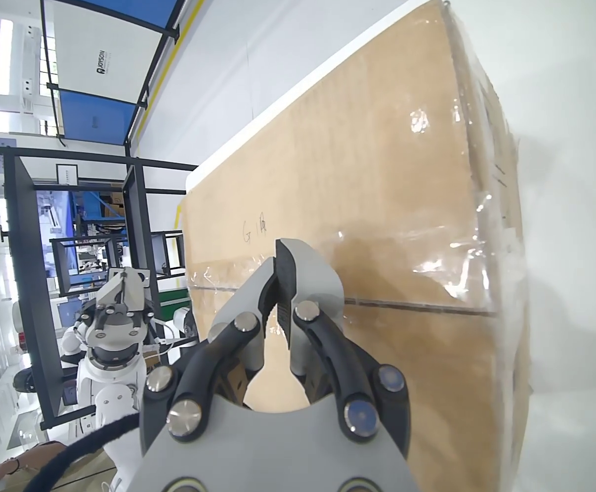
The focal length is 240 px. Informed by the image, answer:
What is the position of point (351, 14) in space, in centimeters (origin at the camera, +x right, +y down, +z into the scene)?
(21.5, -91.6, 88.8)

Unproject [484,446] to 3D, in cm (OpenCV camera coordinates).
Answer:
(7.5, 8.1, 9.2)

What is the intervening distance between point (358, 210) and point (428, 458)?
0.399 ft

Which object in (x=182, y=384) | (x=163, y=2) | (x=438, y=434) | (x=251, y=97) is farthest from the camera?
(x=163, y=2)

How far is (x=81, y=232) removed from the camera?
2.701 m

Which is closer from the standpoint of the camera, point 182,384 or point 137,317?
point 182,384

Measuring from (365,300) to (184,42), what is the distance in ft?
9.595

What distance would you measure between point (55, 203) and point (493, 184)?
4137mm

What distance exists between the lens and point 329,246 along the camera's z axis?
140mm

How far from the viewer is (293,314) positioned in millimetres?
83

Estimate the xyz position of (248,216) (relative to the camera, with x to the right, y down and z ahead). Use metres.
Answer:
(-0.043, -0.022, 0.199)

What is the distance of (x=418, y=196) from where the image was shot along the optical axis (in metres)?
0.102

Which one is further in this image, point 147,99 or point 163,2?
point 147,99

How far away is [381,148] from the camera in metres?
0.112

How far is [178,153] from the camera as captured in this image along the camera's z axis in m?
2.205

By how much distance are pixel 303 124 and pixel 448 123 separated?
0.269ft

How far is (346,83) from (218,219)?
17.0cm

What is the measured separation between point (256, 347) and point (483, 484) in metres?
0.114

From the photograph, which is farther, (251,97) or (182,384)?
(251,97)

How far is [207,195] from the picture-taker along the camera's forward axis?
255mm

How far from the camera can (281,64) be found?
117.5 centimetres

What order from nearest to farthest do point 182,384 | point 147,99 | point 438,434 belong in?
point 182,384, point 438,434, point 147,99

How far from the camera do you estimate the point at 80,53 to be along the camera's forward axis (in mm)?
2046
